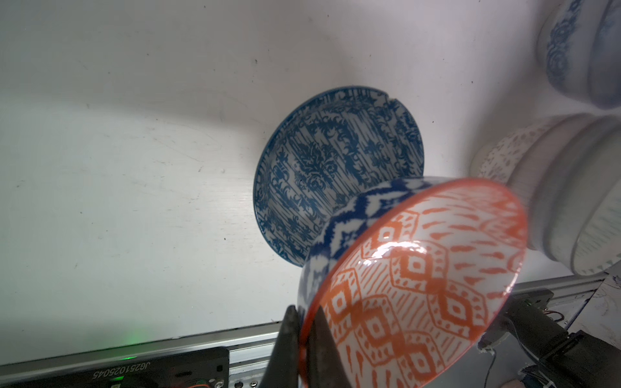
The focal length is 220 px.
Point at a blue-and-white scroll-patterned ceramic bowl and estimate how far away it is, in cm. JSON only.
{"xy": [335, 168], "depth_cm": 18.6}
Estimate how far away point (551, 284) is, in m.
0.435
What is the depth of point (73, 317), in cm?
18.0
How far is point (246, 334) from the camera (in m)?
0.245
